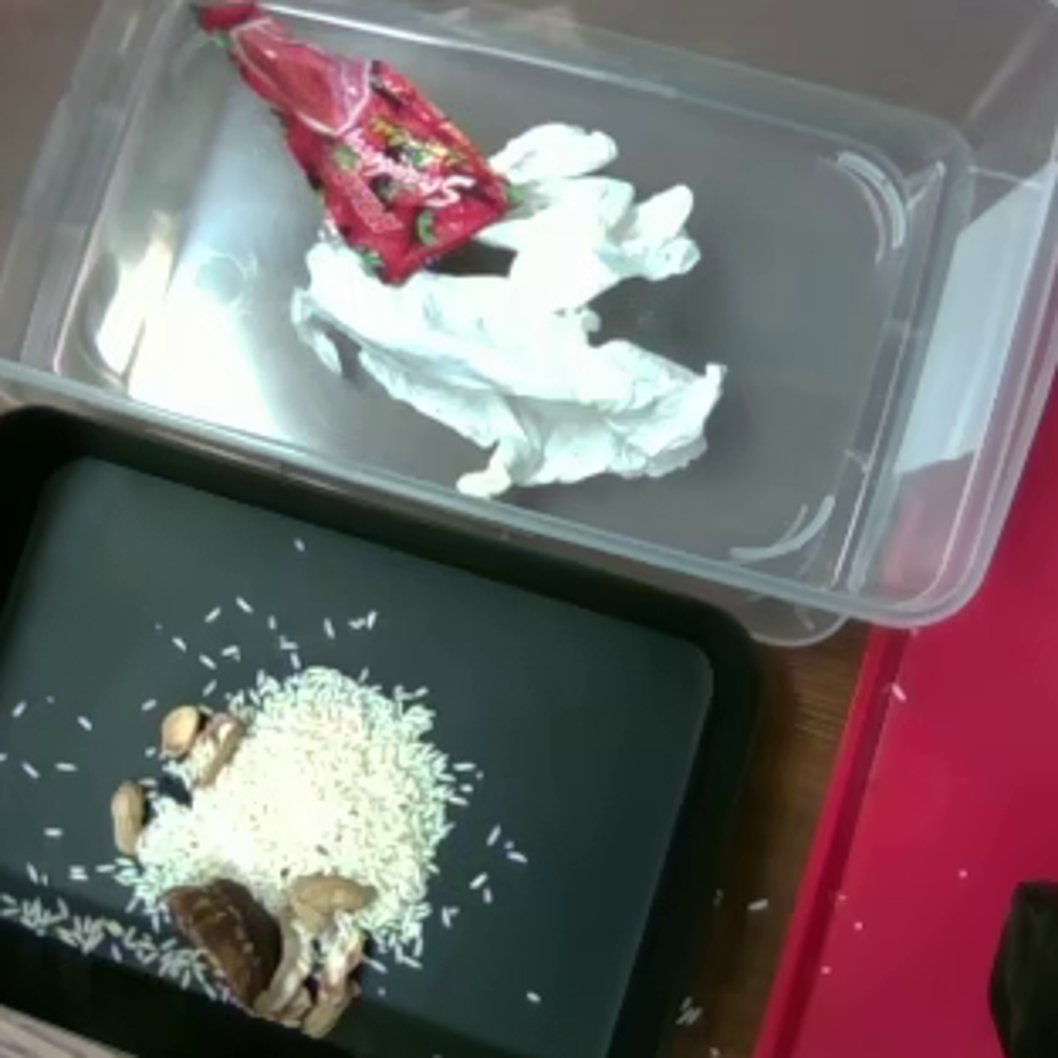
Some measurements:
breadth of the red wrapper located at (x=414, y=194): 4.6 centimeters
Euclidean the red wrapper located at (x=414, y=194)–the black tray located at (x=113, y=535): 15.9 centimeters
